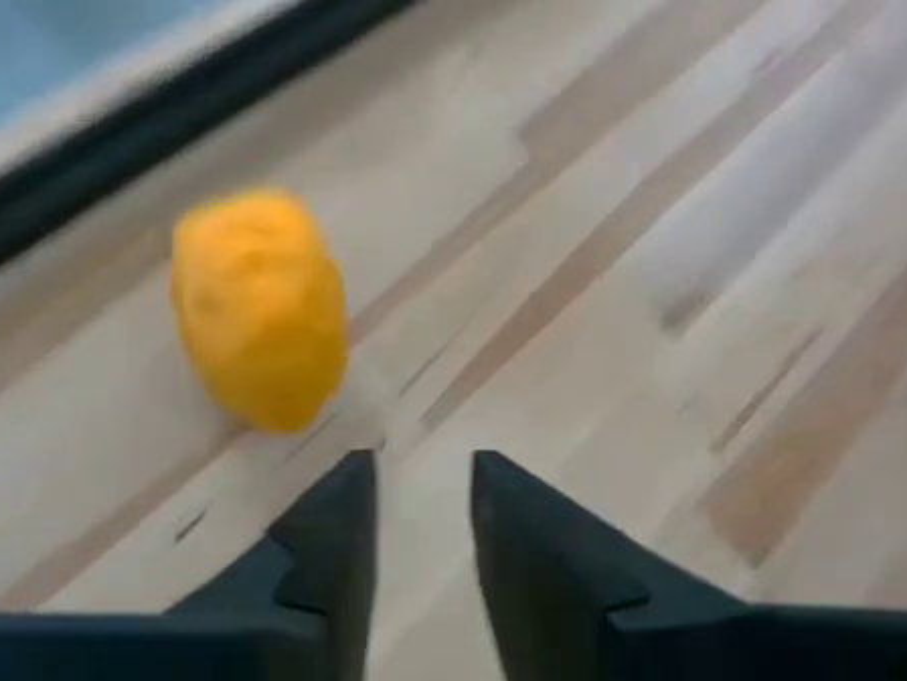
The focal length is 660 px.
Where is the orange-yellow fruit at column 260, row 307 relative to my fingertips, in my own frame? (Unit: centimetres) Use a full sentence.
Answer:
The three-part move needed to put the fingertips on the orange-yellow fruit at column 260, row 307 is 4.2 centimetres to the left, 0.8 centimetres up and 8.5 centimetres forward.
